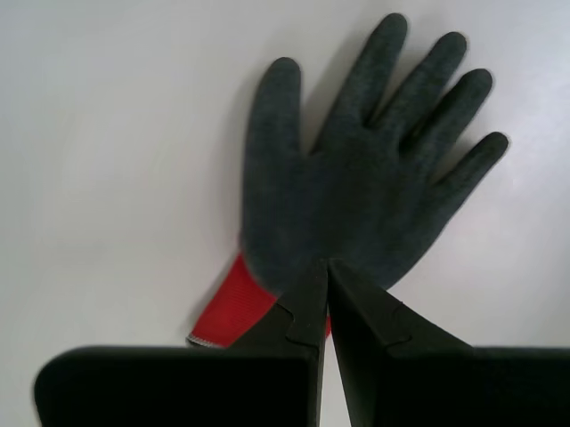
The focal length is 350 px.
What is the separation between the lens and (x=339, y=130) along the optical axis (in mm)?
193

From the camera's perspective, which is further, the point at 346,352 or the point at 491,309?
the point at 491,309

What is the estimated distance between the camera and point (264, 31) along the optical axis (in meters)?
0.211

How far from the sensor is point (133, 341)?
0.232m

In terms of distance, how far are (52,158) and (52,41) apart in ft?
0.231

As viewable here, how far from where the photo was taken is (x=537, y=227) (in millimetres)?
232

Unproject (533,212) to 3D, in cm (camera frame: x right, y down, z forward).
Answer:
(16.4, -0.2, 23.0)

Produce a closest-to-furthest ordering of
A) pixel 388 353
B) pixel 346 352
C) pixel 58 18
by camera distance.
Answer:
pixel 388 353, pixel 346 352, pixel 58 18

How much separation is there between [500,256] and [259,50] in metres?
0.207

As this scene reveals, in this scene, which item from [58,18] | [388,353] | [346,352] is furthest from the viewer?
[58,18]

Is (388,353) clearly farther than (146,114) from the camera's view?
No

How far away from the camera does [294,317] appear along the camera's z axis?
6.6 cm

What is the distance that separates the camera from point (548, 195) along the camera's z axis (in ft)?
0.751

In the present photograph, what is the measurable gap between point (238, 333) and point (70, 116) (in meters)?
0.171

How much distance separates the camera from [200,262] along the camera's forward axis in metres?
0.227

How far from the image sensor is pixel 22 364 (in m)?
0.230

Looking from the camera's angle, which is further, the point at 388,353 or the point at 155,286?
the point at 155,286

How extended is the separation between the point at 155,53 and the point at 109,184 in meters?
0.086

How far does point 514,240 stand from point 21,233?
1.058ft

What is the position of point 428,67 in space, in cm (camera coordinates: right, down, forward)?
(8.0, -8.3, 19.5)

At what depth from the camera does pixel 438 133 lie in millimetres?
200

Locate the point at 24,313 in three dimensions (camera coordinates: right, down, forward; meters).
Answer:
(-0.172, 0.065, 0.226)

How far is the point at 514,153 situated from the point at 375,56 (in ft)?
0.374
